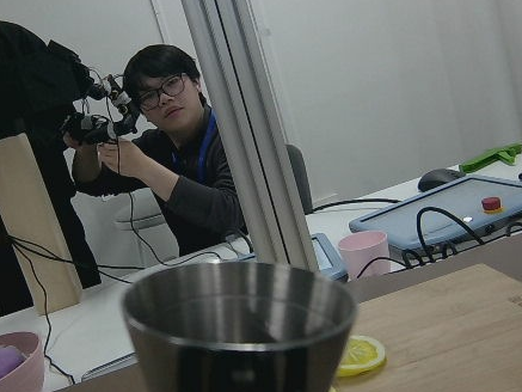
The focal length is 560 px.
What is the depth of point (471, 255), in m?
0.649
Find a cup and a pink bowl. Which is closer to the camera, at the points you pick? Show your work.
Cup: at (250, 335), depth ~ 13.6 cm
Pink bowl: at (26, 378), depth ~ 76.3 cm
Comparison: 13.6 < 76.3
Answer: cup
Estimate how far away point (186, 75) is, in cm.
133.6
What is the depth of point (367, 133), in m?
2.627
